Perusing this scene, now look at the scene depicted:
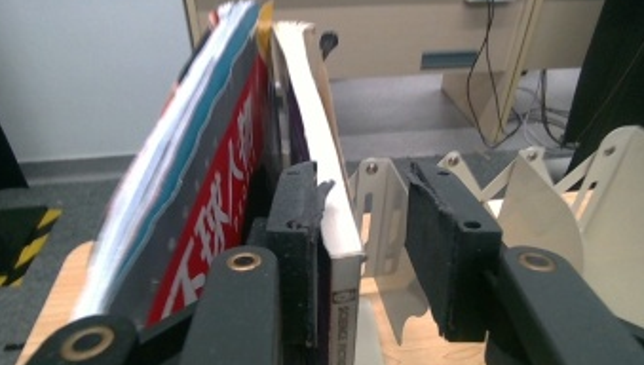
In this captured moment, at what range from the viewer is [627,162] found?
1.116 ft

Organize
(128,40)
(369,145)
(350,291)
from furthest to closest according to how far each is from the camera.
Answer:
1. (369,145)
2. (128,40)
3. (350,291)

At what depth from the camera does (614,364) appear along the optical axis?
48 millimetres

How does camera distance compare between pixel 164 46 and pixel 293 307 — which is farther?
pixel 164 46

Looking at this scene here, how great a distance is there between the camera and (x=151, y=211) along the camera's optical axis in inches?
3.66

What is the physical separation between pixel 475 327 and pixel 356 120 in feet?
6.237

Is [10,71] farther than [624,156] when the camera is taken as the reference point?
Yes

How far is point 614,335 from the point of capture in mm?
52

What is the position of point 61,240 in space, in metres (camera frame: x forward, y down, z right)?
(1.337, 0.188, -0.847)

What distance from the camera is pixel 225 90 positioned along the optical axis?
152mm

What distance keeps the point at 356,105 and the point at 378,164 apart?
1791 millimetres

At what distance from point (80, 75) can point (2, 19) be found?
0.251m

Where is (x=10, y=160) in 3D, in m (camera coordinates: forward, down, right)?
(1.367, -0.074, -1.043)

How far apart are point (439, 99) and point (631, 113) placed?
2.938 ft

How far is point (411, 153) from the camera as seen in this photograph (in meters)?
1.724

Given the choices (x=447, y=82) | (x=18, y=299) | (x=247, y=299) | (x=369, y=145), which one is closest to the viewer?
(x=247, y=299)

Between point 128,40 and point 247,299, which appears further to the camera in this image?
point 128,40

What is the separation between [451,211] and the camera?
7.8cm

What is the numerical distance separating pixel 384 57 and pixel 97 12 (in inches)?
37.69

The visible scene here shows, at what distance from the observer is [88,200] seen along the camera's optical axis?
149.3 cm

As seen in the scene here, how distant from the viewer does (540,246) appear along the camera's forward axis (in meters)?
0.318

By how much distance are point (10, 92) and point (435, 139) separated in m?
1.623

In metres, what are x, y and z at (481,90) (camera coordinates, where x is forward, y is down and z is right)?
(1.677, -0.379, 0.654)
